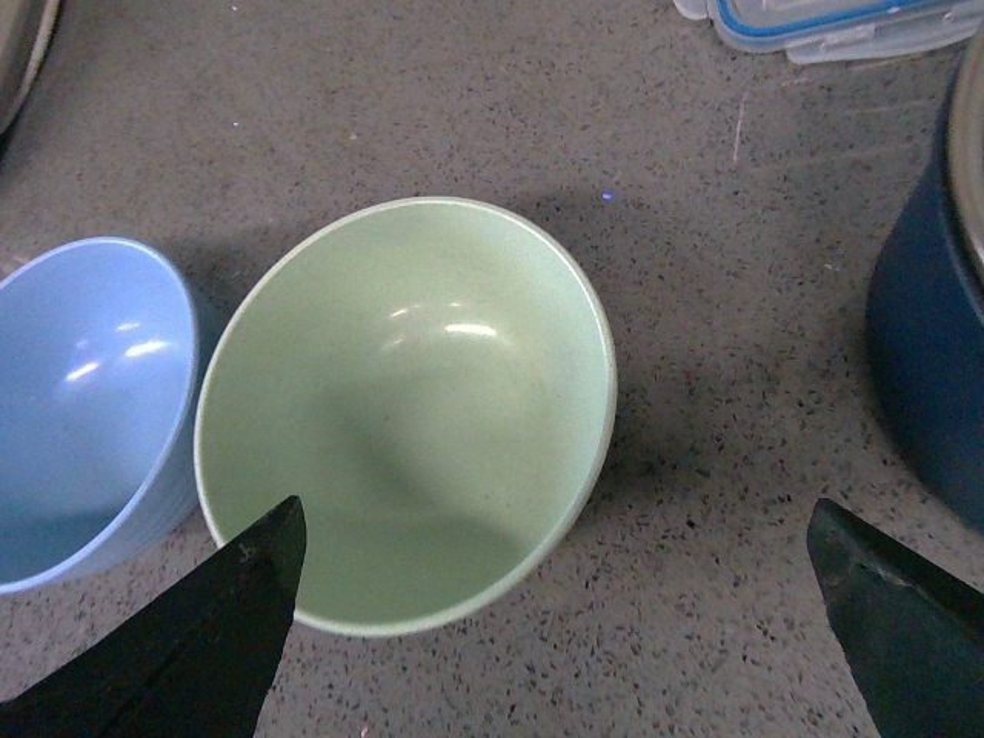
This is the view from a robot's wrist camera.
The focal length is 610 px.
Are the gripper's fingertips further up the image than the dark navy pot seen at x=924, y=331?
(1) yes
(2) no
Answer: 2
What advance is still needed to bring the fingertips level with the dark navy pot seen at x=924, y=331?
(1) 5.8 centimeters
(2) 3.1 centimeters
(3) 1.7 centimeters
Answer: 1
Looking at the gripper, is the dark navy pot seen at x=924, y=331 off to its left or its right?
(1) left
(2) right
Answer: 2
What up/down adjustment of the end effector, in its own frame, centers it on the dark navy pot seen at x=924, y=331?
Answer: 0.5 centimeters up.
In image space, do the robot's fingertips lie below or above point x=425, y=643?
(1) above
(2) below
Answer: 1
